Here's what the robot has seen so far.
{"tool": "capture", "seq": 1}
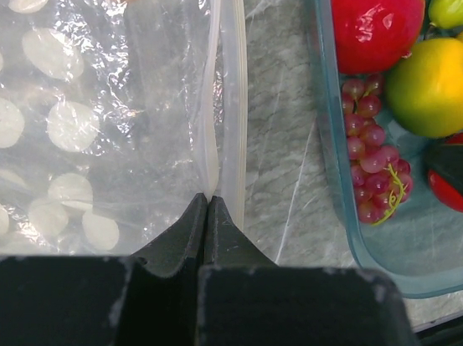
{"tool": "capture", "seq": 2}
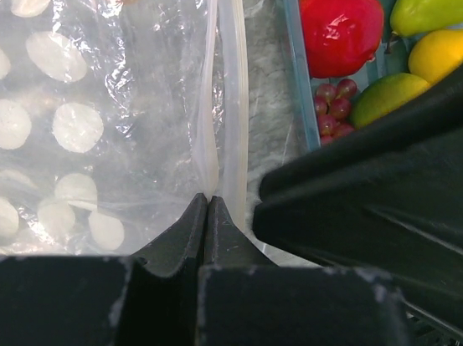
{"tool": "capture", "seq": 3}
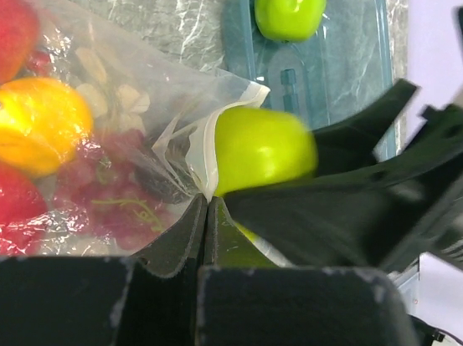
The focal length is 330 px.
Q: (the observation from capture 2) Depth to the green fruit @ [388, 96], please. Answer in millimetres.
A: Close to 269 millimeters.
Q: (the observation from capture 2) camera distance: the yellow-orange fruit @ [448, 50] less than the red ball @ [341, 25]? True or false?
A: False.
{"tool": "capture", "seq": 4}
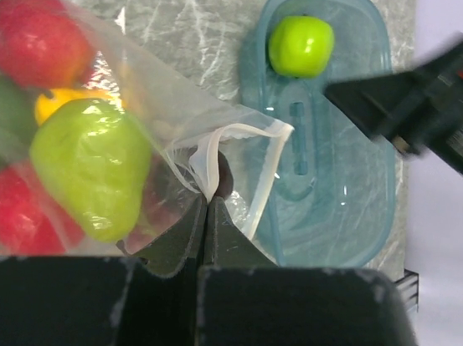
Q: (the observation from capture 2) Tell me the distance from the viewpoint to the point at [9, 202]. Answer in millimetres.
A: It's about 240 millimeters away.
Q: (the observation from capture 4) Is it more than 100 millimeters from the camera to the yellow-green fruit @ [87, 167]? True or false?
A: True.
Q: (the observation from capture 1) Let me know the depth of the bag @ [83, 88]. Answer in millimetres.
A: Approximately 228 millimeters.
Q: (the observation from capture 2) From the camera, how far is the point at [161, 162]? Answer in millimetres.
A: It's roughly 269 millimeters from the lens.
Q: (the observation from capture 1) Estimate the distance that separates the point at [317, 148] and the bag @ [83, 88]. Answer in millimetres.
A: They're about 199 millimeters apart.
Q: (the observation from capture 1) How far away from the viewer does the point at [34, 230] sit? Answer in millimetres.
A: That's 245 millimeters.
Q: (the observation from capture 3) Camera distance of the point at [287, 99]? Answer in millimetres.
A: Its depth is about 439 millimeters.
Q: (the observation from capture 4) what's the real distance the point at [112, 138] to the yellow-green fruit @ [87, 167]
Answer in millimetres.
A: About 24 millimeters.
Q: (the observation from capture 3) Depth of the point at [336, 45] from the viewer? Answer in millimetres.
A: It's about 495 millimeters away.
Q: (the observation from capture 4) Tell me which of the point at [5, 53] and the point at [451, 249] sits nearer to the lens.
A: The point at [5, 53] is nearer.
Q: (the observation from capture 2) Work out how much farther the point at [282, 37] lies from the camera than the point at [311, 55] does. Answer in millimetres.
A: It's 46 millimeters farther away.
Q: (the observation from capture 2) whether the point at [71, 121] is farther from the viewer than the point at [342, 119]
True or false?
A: False.
